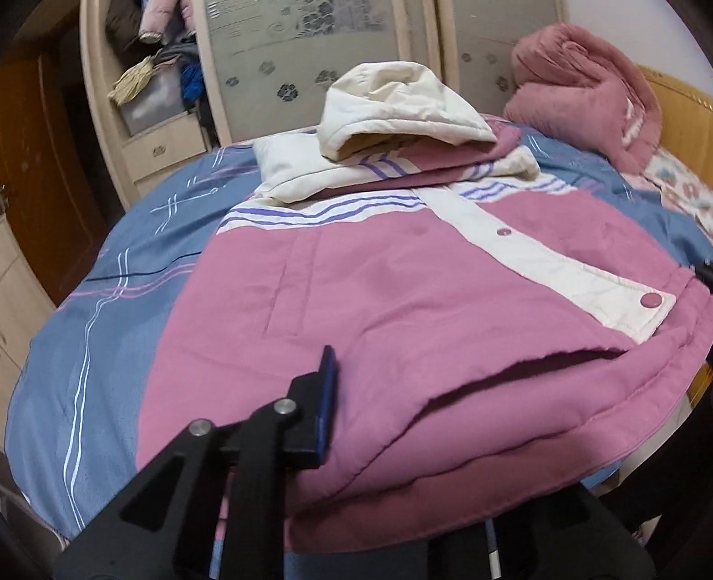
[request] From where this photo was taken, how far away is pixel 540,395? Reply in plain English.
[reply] It's about 8 cm away.
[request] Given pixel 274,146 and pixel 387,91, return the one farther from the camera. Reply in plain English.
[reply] Looks like pixel 274,146.
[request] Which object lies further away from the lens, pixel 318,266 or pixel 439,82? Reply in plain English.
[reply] It would be pixel 439,82.
